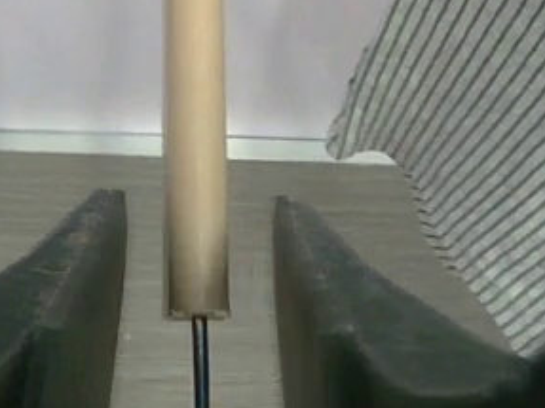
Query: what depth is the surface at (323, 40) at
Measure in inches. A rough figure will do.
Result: It's 24 inches away.
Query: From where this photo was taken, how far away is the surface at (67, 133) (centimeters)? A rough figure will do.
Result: Maybe 69 centimeters.
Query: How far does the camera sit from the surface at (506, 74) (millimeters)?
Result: The depth is 319 millimeters.
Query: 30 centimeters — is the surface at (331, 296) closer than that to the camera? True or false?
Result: True
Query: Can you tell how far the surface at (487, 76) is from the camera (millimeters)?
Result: Looks like 326 millimeters.
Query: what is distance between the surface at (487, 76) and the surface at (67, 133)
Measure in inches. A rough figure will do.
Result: It's about 18 inches.
